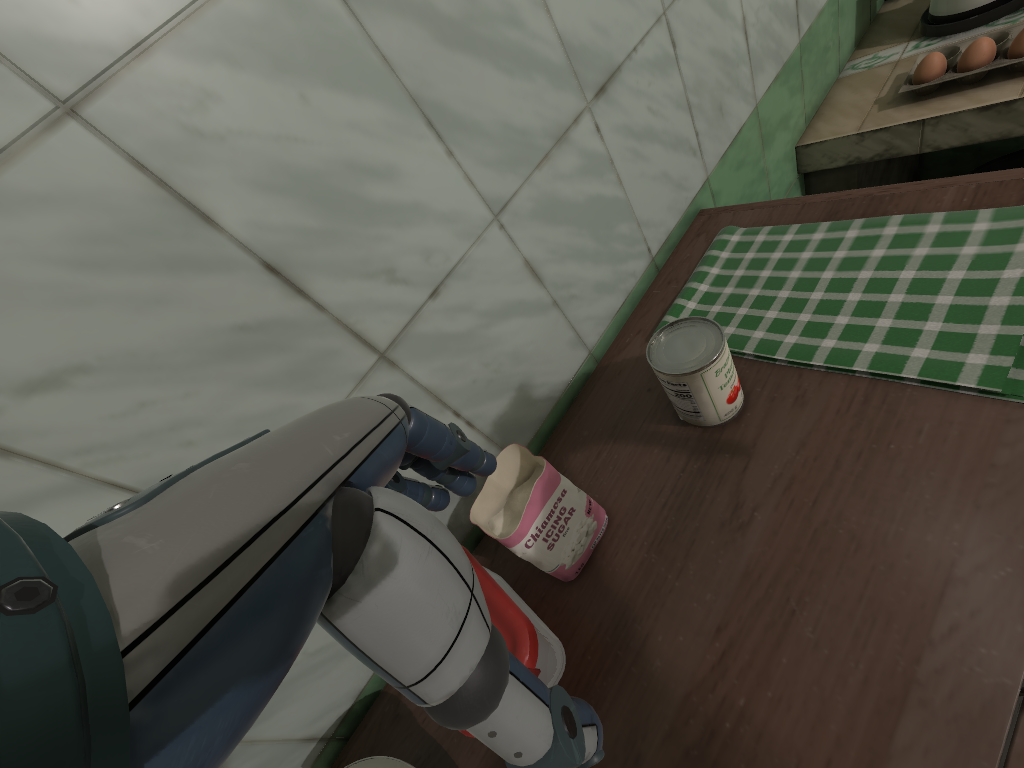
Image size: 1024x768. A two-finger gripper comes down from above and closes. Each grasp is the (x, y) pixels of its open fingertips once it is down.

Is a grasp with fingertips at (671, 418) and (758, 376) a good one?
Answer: No

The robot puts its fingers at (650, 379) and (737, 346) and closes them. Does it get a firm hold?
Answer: Yes

